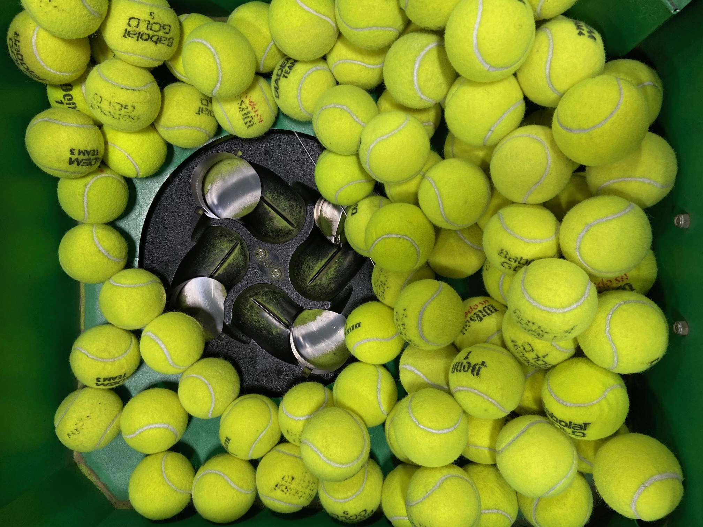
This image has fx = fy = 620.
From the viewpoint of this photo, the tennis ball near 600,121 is forty-one centimetres away.
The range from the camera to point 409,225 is forty-nine centimetres.
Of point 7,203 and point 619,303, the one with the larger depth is point 7,203.
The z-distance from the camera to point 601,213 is forty-three centimetres.
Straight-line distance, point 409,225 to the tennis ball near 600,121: sixteen centimetres.
